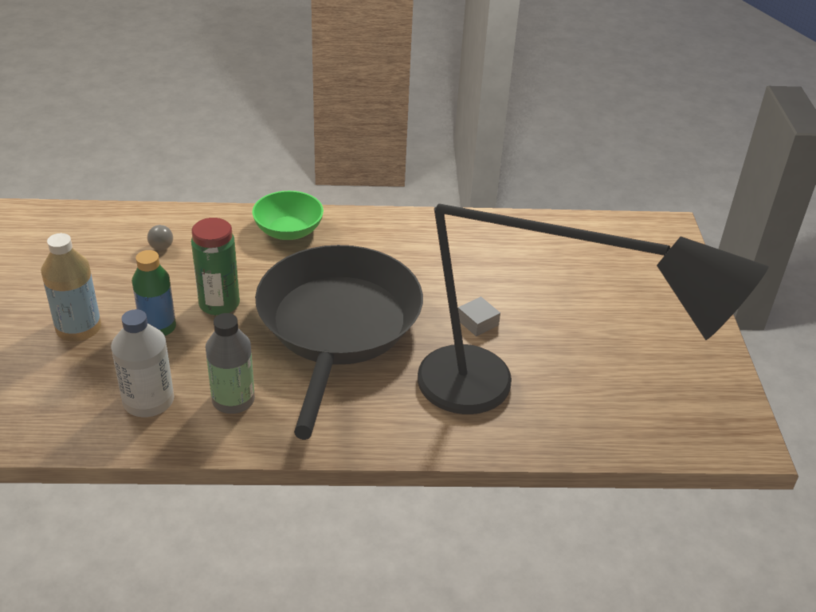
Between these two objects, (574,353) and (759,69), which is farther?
(759,69)

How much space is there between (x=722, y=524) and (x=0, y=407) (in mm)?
1567

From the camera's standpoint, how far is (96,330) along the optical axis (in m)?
1.452

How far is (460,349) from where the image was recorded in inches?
53.88

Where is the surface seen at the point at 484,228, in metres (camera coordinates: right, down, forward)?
(0.126, -0.127, 1.683)

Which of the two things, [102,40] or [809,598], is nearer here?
[809,598]

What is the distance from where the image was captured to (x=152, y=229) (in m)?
1.582

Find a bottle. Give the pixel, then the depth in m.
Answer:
(70,291), 1.382 m

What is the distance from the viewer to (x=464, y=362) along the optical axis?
4.533 feet

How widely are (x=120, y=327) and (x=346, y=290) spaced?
0.331 metres

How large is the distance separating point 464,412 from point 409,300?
0.220m

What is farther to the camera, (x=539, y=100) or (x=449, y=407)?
(x=539, y=100)

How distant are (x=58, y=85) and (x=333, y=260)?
7.983 ft

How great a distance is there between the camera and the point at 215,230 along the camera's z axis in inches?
55.75

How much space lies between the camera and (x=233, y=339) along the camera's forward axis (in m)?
1.283

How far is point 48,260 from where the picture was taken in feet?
4.501

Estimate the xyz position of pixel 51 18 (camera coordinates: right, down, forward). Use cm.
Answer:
(-139.0, -112.0, 399.9)

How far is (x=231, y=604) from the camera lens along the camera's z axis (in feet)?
6.737
